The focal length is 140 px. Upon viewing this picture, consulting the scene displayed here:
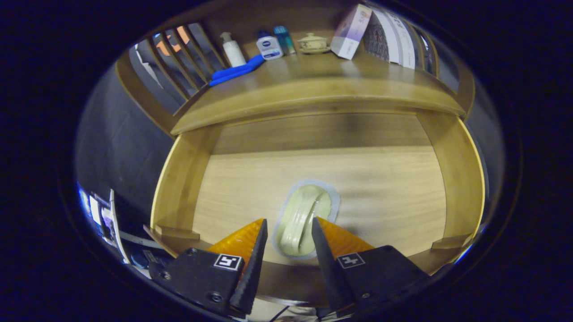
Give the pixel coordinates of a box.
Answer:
[351,31]

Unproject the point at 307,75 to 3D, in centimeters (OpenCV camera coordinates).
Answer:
(2.7, -15.8, 18.5)

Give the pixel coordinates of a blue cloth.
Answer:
[234, 72]

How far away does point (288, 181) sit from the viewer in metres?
0.234

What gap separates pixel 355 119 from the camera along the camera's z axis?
0.261 metres

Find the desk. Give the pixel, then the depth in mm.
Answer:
(313, 85), 161 mm

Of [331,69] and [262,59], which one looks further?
[262,59]

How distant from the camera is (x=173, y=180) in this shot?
205 mm

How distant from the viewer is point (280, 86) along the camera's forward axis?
0.592 feet

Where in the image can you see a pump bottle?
[233, 49]

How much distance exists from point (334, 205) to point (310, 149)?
4.61 inches

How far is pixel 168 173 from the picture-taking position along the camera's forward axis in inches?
7.68

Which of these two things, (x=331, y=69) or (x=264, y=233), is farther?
(x=331, y=69)

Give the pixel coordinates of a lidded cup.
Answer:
(312, 42)

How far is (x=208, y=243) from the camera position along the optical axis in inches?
7.90

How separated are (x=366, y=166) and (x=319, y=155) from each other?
0.082 metres

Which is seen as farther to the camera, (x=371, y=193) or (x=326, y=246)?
(x=371, y=193)

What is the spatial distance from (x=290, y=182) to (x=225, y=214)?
5.50 inches

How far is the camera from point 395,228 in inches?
5.86

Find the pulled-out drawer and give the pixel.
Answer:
(460,179)

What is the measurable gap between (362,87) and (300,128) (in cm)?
16.3

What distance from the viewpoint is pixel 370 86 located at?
0.445 ft

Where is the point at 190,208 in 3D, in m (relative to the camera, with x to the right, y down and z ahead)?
(-0.216, 0.114, 0.241)
